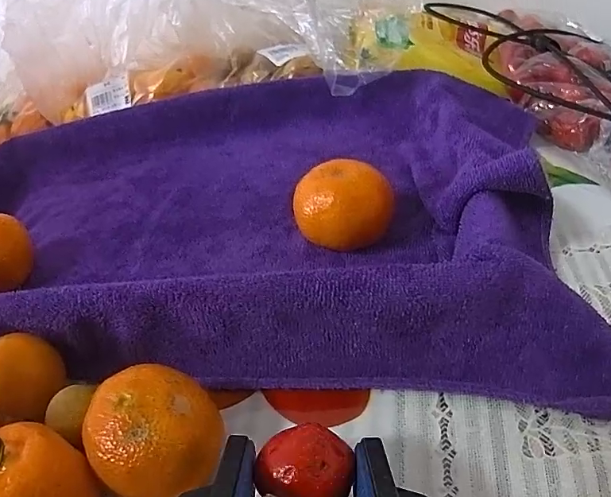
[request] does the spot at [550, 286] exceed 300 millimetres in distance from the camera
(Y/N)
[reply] N
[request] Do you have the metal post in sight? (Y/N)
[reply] N
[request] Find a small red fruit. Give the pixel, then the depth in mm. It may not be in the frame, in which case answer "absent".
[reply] [305, 472], 98 millimetres
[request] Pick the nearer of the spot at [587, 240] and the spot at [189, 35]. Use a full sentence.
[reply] Between the spot at [587, 240] and the spot at [189, 35], the one closer to the camera is the spot at [587, 240].
